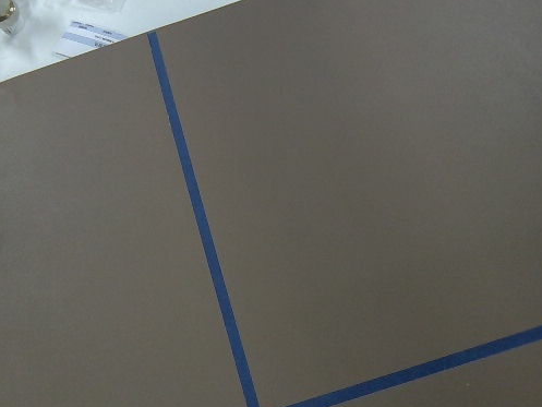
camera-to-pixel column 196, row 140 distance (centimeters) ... 49.7
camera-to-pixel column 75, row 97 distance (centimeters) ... 52.3
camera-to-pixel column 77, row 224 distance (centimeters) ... 48.5
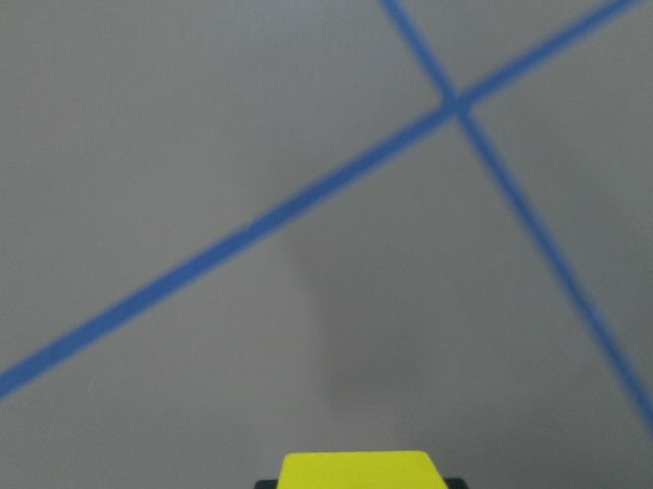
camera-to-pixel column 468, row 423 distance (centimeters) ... 23.1
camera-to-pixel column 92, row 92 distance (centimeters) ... 22.8
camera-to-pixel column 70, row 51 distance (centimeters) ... 22.9
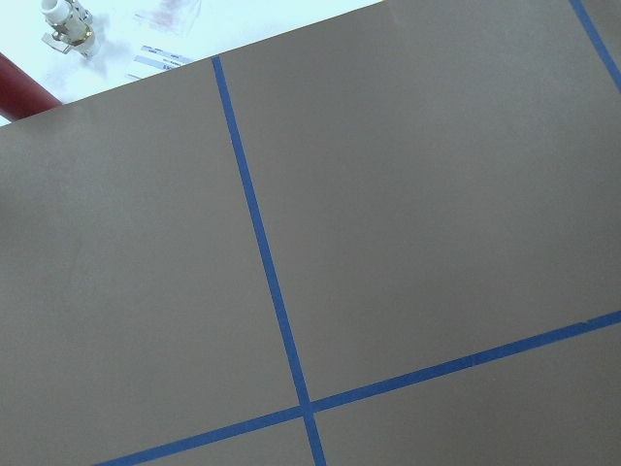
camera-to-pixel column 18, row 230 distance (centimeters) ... 50.2
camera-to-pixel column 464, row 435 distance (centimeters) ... 40.4
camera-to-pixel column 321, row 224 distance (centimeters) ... 46.4
